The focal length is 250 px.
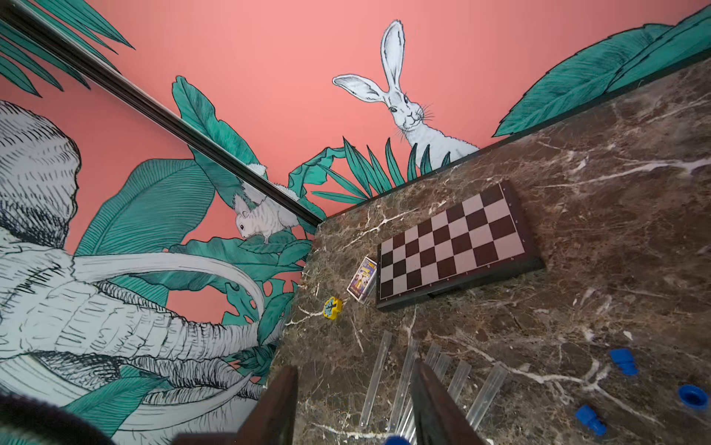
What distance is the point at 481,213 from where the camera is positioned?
1.355 ft

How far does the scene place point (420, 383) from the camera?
3.11 inches

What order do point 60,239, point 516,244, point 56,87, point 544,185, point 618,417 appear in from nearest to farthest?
point 618,417 < point 516,244 < point 544,185 < point 60,239 < point 56,87

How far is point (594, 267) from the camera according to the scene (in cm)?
29.9

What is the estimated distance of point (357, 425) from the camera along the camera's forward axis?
43.1 cm

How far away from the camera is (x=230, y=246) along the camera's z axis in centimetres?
76.7

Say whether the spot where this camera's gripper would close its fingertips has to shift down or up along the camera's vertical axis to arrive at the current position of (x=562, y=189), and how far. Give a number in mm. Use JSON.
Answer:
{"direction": "up", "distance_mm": 104}

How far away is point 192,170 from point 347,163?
46.5cm

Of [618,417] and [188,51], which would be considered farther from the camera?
[188,51]

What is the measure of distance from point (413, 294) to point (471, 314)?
94mm

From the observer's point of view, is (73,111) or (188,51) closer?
(188,51)

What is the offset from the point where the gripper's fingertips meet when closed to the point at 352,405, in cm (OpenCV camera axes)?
(0.1, 25.2, 36.3)

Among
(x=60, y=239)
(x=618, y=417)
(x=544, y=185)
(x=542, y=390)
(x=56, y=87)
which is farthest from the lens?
(x=56, y=87)

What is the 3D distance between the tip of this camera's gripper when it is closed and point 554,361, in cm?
31.5

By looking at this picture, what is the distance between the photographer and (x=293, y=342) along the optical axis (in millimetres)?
692

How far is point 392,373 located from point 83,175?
2.613 feet

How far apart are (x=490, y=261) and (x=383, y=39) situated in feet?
1.27

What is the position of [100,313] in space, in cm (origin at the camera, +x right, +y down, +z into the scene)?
(-56.2, 17.5, 55.5)

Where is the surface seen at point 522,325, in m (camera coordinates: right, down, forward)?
(0.224, 0.118, 0.325)

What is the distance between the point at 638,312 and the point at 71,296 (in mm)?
943

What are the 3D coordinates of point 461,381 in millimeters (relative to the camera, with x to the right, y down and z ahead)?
(152, 195, 342)

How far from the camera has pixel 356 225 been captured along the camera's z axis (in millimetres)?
736

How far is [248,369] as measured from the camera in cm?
73.2

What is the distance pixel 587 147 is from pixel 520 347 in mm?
293

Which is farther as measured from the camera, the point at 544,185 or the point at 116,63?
the point at 116,63

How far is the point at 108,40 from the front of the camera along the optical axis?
1.907 ft

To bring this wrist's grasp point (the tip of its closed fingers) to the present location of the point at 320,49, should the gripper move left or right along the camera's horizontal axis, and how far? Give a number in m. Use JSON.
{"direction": "left", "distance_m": 0.061}
